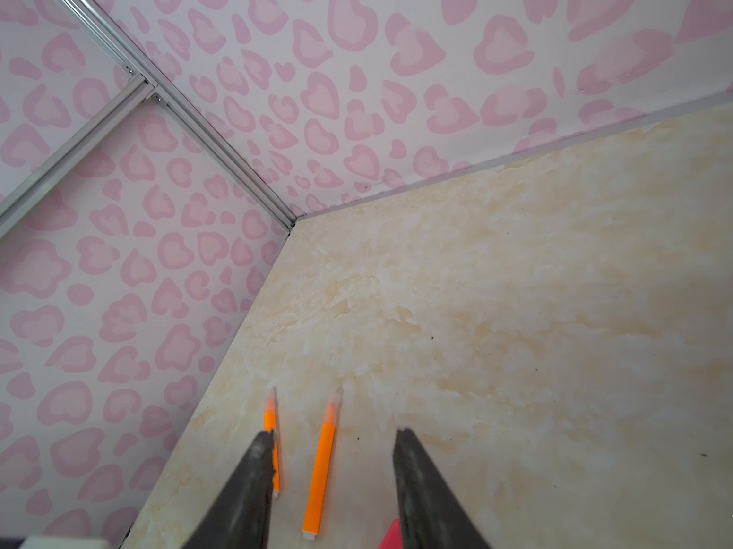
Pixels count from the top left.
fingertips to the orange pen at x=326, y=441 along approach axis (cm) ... 17
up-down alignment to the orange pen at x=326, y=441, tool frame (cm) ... down 23
